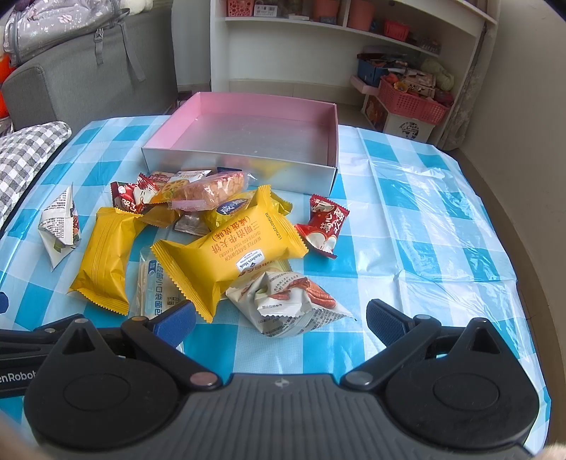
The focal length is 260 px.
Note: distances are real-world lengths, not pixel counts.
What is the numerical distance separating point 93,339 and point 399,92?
3.616 ft

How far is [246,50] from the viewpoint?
101.6cm

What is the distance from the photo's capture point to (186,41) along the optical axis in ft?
2.94

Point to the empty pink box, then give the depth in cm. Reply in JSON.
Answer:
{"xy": [247, 141], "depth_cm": 38.4}

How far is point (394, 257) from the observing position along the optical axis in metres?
0.28

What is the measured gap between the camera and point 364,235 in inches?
11.48

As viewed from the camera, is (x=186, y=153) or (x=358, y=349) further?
(x=186, y=153)

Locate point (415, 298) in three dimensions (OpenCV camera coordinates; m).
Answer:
(0.141, 0.060, 0.246)

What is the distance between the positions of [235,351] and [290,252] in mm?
97

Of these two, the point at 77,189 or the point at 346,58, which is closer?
the point at 77,189

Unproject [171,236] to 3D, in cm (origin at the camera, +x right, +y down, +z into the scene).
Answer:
(-12.0, -0.5, 27.1)

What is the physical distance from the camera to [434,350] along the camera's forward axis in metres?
0.08

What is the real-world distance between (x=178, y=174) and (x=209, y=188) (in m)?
0.09

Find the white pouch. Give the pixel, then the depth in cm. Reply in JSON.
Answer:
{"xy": [286, 300], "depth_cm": 17.4}

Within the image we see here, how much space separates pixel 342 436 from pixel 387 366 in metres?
0.03

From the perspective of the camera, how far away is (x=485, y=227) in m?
0.32

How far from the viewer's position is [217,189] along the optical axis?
246 mm

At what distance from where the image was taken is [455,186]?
0.37 metres

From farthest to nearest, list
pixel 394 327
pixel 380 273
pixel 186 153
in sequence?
pixel 186 153
pixel 380 273
pixel 394 327
